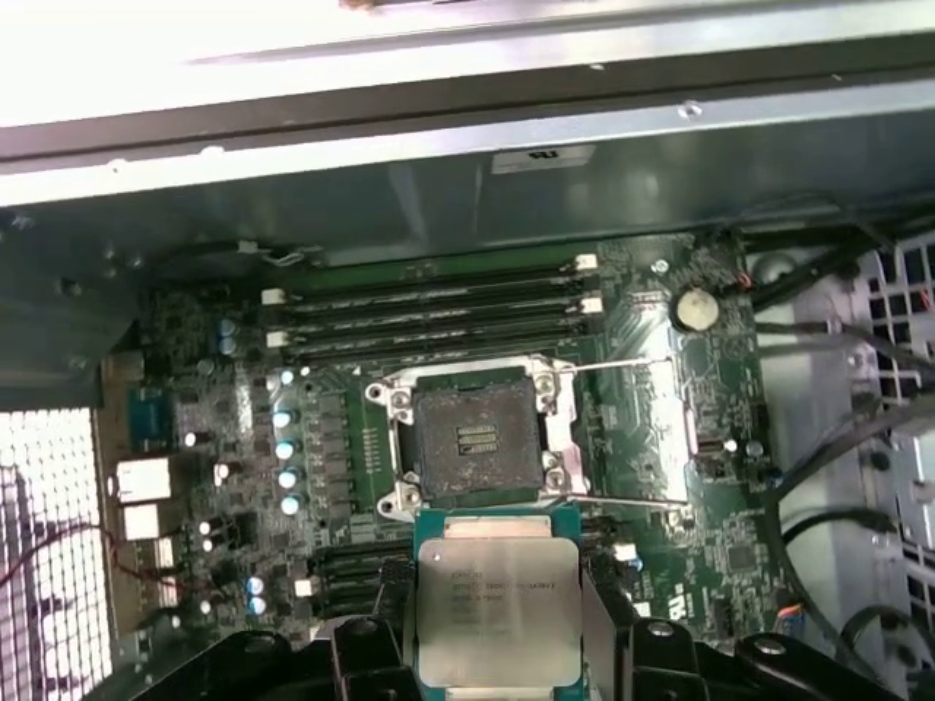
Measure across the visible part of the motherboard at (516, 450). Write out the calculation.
Actual size: about 28.4 cm
Edges: (173, 472), (768, 435)
Size in pixels = sqrt((768 - 173)^2 + (472 - 435)^2) = 596 px
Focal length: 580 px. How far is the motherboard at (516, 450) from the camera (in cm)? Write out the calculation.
Distance from the camera = focal length * actual size / size in pixels = 580 * 28.4 / 596 = 27.6 cm
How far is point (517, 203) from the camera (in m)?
0.22
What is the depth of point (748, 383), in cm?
28.6
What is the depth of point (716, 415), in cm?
28.5
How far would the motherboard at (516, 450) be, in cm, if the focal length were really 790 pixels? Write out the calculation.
Distance from the camera = focal length * actual size / size in pixels = 790 * 28.4 / 596 = 37.6 cm
